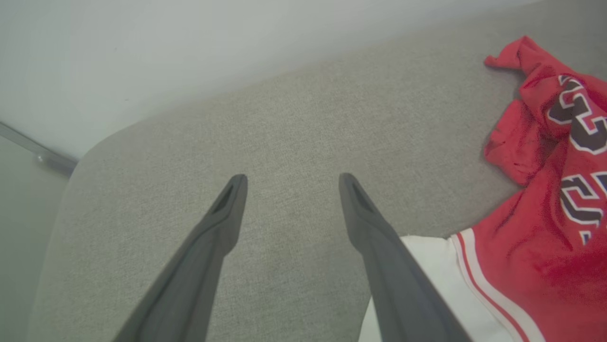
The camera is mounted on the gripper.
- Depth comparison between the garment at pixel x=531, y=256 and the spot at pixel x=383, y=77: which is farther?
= spot at pixel x=383, y=77
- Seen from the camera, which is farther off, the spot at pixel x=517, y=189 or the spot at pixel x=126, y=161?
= spot at pixel x=126, y=161
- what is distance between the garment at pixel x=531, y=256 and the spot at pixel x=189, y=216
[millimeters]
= 322
